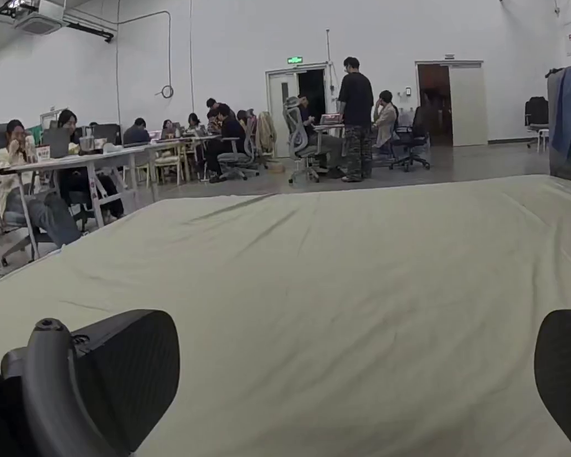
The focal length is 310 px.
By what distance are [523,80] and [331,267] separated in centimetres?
820.5

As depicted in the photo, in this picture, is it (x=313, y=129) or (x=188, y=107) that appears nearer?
(x=313, y=129)

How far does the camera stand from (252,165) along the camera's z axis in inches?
205.48

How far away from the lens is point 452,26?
216.18 inches

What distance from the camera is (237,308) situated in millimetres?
598

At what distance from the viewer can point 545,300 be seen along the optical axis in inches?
16.16

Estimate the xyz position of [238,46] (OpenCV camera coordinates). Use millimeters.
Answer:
(-1288, -4228, 6684)

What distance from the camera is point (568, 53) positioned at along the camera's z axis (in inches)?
183.76

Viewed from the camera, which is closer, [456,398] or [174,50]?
[456,398]

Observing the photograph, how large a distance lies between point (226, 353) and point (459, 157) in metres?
5.971

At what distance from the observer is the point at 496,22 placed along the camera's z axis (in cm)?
516.1

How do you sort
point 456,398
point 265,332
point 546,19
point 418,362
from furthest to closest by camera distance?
point 546,19, point 265,332, point 418,362, point 456,398

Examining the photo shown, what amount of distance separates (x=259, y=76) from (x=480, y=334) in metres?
7.490

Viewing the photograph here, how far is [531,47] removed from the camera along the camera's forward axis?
202.67 inches

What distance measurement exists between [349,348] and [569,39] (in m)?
9.054

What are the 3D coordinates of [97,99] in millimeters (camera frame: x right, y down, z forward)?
(-5742, -3333, 7876)

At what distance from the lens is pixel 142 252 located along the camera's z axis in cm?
90.4

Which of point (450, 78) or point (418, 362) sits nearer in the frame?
point (418, 362)

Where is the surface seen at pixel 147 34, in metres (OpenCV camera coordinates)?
(-4.026, -4.867, 6.979)

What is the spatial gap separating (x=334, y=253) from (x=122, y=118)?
9059 mm

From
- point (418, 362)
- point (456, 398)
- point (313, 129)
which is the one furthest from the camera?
point (313, 129)

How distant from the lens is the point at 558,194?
2.780ft

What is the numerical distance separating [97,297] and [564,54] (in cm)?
949.1
